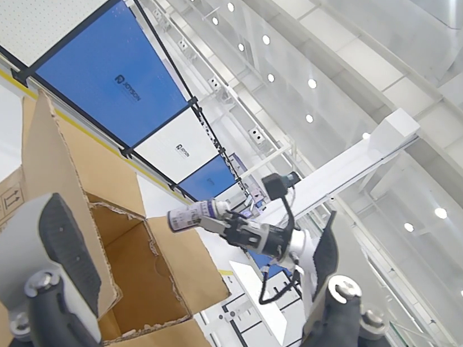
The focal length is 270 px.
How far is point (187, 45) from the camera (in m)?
6.990
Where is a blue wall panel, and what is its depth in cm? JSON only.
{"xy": [112, 79], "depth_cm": 243.9}
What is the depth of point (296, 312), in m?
2.951
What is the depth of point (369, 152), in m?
4.659
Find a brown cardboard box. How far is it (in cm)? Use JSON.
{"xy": [0, 210], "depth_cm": 30.5}
